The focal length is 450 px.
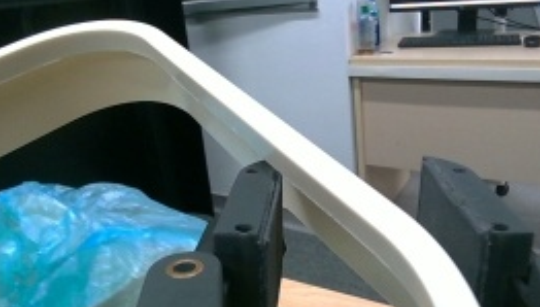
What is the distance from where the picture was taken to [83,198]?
0.929ft

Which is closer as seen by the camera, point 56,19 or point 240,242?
point 240,242

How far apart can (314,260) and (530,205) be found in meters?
0.983

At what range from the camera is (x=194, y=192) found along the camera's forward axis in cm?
187.9

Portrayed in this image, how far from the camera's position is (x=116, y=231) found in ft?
0.766

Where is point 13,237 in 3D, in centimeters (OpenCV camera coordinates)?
(-15.4, 5.1, 28.5)

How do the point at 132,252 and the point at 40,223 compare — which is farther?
the point at 40,223

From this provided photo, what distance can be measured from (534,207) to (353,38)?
107.2 cm

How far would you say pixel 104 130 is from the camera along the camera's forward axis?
5.754ft

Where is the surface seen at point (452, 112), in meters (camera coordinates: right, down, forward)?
(0.606, -0.137, 1.436)

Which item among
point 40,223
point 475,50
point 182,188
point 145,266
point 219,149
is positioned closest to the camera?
point 145,266

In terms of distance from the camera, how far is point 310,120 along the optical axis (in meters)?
1.740

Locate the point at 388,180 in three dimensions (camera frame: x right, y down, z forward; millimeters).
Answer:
(528, 119, 1945)

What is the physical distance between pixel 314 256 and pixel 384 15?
988mm

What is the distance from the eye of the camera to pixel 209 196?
1869mm

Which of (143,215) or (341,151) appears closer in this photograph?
(143,215)

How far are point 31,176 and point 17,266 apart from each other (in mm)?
1437

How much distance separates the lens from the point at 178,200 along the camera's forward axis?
188.4 centimetres

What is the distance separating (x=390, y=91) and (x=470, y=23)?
0.524 m

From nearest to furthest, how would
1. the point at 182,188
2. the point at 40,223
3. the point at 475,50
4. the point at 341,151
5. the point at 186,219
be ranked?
the point at 186,219 < the point at 40,223 < the point at 475,50 < the point at 341,151 < the point at 182,188

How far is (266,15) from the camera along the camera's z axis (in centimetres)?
167.2

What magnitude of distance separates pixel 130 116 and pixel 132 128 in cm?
5.2

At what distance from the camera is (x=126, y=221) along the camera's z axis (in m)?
0.243
